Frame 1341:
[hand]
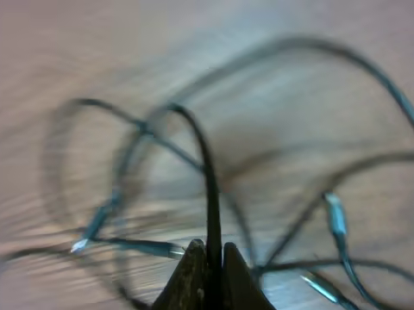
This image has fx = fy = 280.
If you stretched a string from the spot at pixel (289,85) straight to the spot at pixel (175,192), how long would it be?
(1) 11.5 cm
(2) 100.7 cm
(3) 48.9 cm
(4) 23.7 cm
(1)

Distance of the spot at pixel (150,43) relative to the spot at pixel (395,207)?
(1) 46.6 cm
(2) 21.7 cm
(2)

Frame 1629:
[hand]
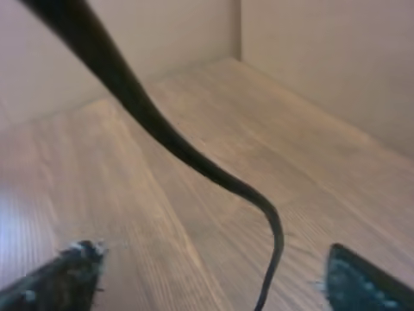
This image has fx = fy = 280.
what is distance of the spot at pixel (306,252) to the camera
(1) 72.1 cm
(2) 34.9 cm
(2)

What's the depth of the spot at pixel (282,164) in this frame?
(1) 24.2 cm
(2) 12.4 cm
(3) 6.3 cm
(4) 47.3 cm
(4)

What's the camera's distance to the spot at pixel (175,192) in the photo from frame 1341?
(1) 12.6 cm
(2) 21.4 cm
(2)

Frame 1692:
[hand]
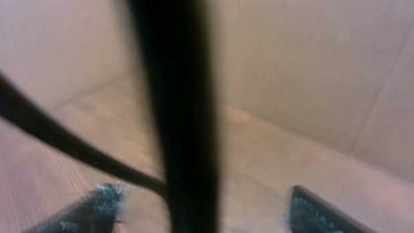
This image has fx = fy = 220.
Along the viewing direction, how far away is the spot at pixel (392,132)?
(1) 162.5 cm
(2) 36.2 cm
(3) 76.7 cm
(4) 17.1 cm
(2)

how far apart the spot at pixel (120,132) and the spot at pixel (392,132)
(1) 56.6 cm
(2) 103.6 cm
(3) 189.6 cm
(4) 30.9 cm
(1)

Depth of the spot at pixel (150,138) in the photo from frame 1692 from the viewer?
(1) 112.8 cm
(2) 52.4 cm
(2)

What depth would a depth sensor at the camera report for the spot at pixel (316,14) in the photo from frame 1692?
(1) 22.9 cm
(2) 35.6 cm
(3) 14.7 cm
(2)

